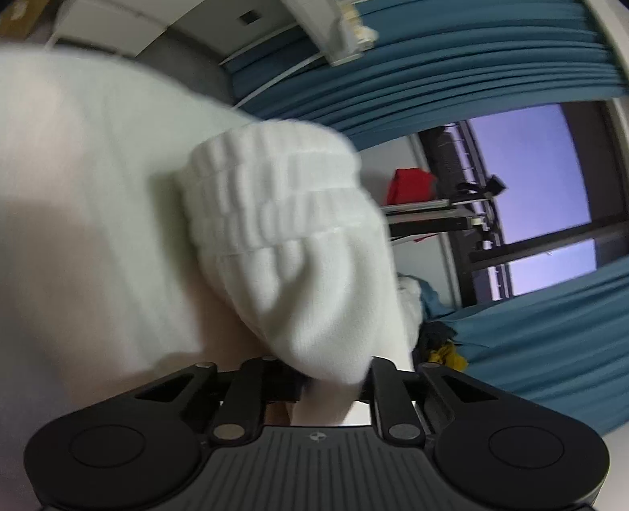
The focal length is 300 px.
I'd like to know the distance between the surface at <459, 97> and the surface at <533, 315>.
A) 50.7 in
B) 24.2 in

A)

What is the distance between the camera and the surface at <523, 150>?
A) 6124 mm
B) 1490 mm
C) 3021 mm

B)

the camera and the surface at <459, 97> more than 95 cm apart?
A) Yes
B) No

A)

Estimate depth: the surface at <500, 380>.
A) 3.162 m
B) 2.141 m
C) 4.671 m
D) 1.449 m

D)

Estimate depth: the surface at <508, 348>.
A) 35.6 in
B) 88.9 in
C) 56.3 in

C)

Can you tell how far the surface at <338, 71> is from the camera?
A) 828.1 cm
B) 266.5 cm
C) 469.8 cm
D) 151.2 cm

D)

